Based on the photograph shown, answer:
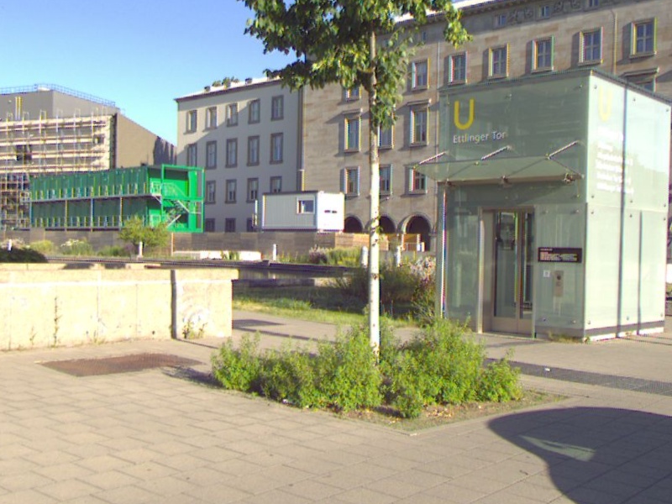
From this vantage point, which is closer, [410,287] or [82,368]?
[82,368]

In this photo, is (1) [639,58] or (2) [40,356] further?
(1) [639,58]

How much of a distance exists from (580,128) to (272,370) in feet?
27.0

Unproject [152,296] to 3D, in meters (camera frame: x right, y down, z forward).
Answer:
(-2.48, 0.58, 11.02)

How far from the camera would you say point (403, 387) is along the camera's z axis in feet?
24.5

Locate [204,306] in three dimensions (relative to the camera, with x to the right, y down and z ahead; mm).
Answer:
(-1881, 737, 11726)

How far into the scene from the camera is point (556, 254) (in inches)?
559

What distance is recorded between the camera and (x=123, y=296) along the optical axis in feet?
35.0

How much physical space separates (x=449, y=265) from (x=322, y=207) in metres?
47.9

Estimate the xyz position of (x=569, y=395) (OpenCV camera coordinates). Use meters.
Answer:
(2.27, 1.37, 8.66)

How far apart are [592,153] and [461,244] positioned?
9.04 feet

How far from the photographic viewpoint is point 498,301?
15.4 m

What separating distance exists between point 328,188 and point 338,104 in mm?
14804

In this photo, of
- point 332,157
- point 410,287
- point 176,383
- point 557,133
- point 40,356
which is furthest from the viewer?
point 332,157

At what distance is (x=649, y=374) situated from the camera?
33.3 ft

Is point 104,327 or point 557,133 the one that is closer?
point 104,327

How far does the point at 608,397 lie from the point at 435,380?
1.94 metres

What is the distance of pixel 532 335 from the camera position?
46.9 ft

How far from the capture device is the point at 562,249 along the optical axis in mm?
14185

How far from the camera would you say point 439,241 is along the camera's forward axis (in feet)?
51.1

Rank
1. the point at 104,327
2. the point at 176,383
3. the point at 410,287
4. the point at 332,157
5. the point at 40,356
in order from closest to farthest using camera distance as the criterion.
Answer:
the point at 176,383
the point at 40,356
the point at 104,327
the point at 410,287
the point at 332,157

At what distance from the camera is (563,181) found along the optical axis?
14.2 m

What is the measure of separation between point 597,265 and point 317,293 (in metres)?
7.60
